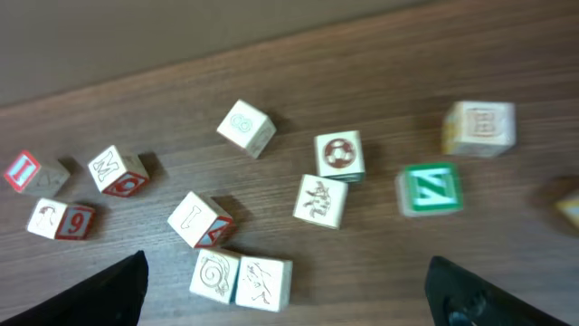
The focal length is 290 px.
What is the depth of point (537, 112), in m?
0.216
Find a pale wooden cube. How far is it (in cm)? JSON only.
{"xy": [246, 127], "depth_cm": 22.7}
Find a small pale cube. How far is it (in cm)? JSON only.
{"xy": [322, 194], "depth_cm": 20.1}
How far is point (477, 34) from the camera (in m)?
0.242
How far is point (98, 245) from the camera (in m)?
0.259
